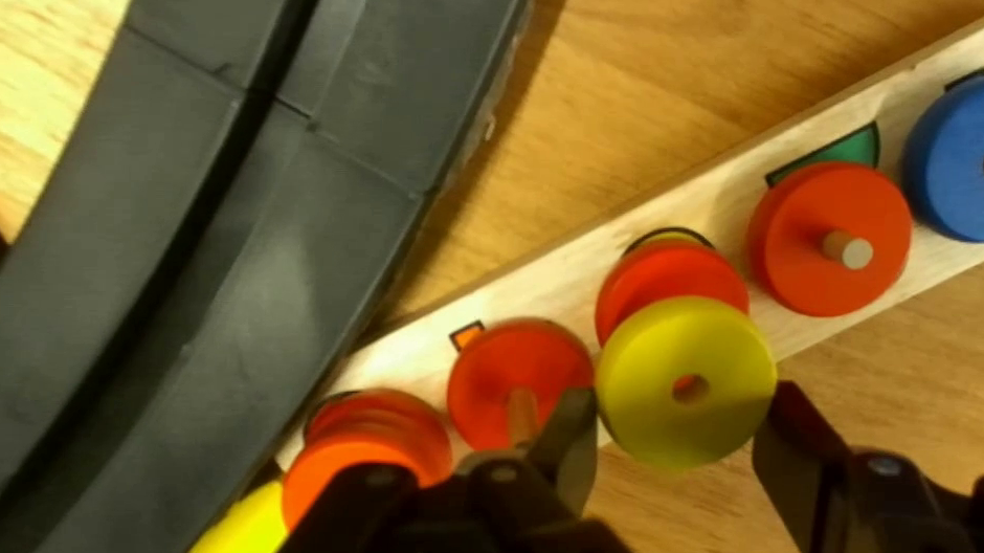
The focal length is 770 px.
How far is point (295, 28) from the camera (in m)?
0.148
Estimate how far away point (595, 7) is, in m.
0.182
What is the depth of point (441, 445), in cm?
19.2
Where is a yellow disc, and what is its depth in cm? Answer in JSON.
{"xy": [684, 362], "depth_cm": 14.9}
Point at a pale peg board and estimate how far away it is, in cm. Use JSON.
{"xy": [544, 286], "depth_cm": 18.8}
